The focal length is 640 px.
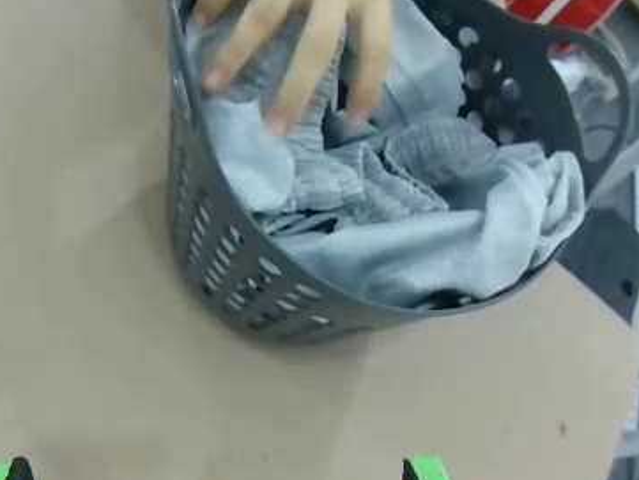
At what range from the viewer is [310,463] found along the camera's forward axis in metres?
0.443

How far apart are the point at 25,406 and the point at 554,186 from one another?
1.169 ft

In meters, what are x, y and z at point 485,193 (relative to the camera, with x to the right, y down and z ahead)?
(0.093, -0.026, 0.351)

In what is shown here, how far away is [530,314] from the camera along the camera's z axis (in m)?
0.560

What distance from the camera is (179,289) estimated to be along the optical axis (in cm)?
45.6

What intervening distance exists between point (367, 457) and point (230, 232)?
0.778 feet

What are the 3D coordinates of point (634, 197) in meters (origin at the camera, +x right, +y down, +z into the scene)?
(1.069, -0.158, 2.000)

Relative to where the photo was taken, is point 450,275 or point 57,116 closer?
point 450,275

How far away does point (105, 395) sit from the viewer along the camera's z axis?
0.410 metres

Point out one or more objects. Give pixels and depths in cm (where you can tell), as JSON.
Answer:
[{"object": "black mesh basket", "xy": [239, 278]}, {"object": "training pants", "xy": [416, 218], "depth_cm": 32.6}]

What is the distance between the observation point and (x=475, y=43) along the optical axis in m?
0.403

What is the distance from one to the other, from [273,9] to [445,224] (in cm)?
13.8

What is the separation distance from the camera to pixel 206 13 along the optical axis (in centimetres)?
32.8

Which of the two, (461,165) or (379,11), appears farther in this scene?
(461,165)

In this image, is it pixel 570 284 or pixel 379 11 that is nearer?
pixel 379 11

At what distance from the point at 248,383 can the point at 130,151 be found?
20.0 centimetres

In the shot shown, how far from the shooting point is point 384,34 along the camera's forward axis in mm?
337

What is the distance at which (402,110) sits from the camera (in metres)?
0.410
